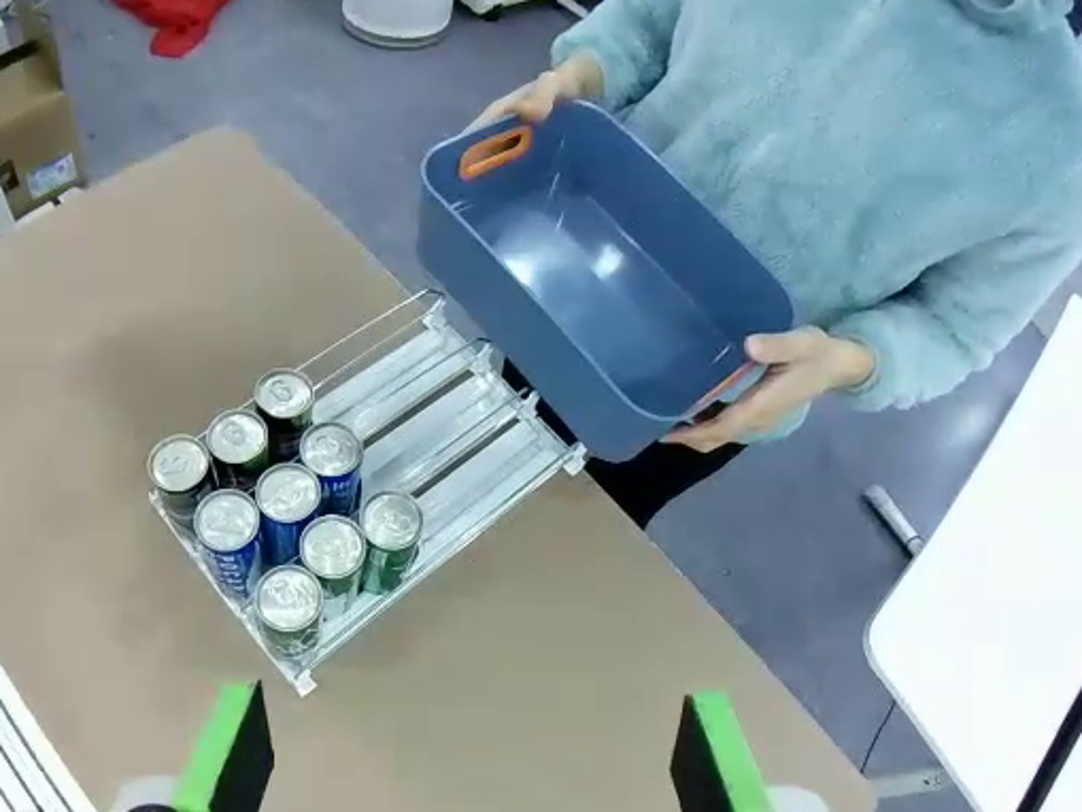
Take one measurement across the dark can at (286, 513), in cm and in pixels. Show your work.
Actual size ≈ 4.2 cm
Endpoints: (262, 517), (315, 510)
Apparent size = √((315 - 262)² + (517 - 510)²) = 53 px
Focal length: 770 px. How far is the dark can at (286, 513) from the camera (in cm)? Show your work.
Depth = focal length × actual size / apparent size = 770 × 4.2 / 53 = 61.0 cm
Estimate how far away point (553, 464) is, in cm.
80.7
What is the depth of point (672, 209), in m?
0.607
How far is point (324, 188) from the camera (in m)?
2.034
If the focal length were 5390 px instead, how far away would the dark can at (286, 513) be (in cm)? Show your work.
Depth = focal length × actual size / apparent size = 5390 × 4.2 / 53 = 427.1 cm
